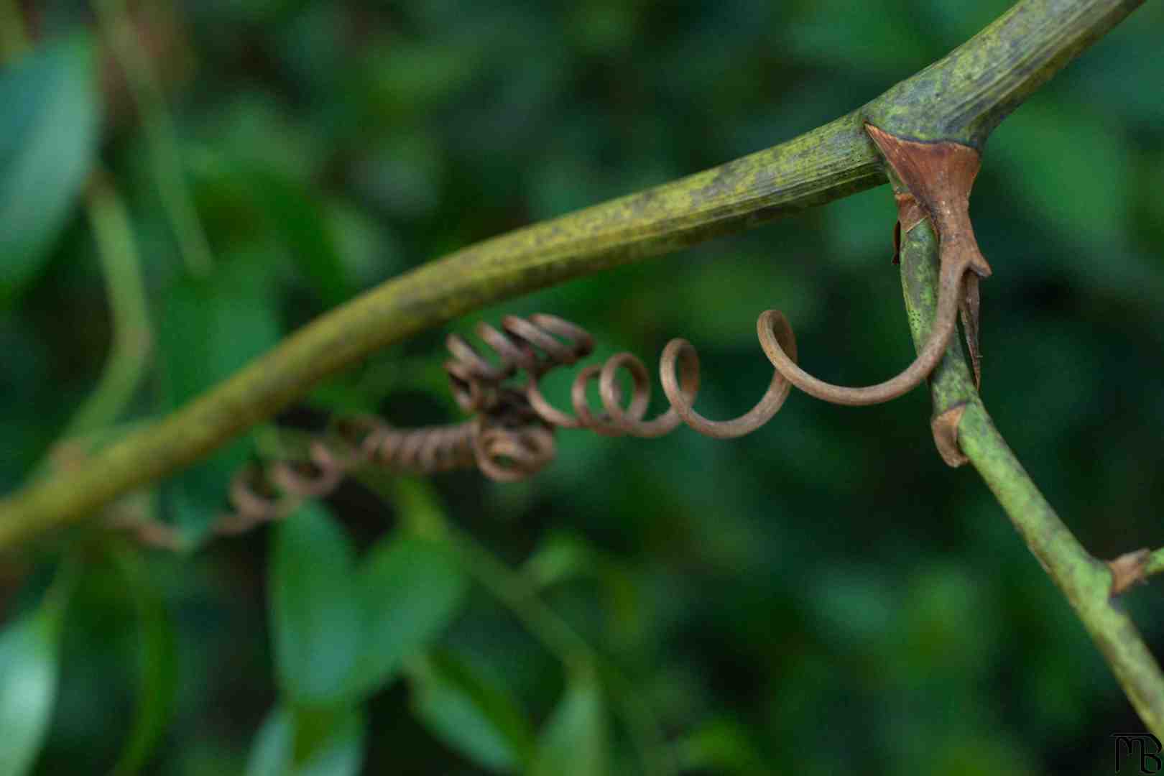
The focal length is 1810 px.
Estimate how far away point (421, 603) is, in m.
0.224
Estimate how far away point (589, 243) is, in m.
0.141
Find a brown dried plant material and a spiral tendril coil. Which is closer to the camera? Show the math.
Brown dried plant material: pixel (946, 214), depth ≈ 13.2 cm
Spiral tendril coil: pixel (531, 419), depth ≈ 16.7 cm
Compare the depths: 13.2 < 16.7
Answer: brown dried plant material
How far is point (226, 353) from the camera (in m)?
0.223
